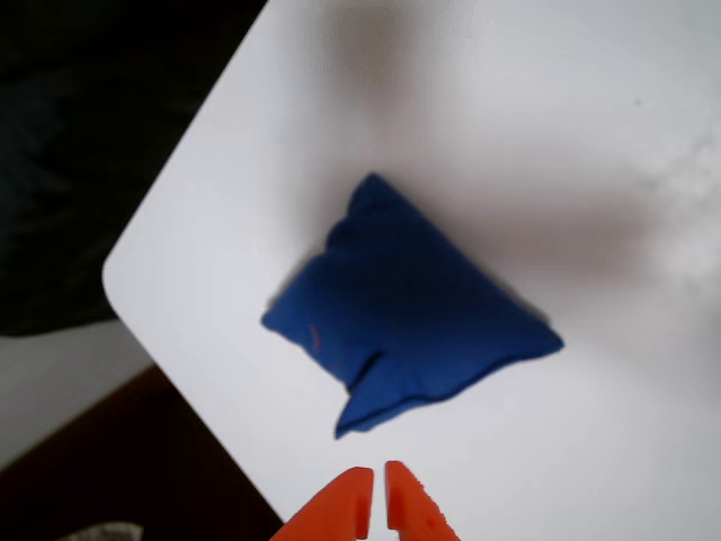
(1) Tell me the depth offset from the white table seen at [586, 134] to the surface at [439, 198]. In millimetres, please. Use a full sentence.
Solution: Behind the white table seen at [586, 134], at a greater camera distance, sits the surface at [439, 198], by 27 millimeters.
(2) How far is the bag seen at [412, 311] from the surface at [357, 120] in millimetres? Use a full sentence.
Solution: Measured point to point, the bag seen at [412, 311] and the surface at [357, 120] are 88 millimeters apart.
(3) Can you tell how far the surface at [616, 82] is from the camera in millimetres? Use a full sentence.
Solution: The camera sees the surface at [616, 82] at a depth of 135 millimeters.
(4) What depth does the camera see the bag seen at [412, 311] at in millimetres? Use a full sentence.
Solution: The camera is separated from the bag seen at [412, 311] by 172 millimeters.
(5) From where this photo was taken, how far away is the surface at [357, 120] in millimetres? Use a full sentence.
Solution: The range from the camera to the surface at [357, 120] is 173 millimeters.
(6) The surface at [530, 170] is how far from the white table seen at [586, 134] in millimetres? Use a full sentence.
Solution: In the real scene, the white table seen at [586, 134] and the surface at [530, 170] are separated by 22 millimeters, point to point.
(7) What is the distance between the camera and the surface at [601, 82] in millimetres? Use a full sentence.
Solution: Along the camera's viewing axis, the surface at [601, 82] is 137 millimeters out.
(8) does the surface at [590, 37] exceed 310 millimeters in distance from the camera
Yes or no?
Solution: No.
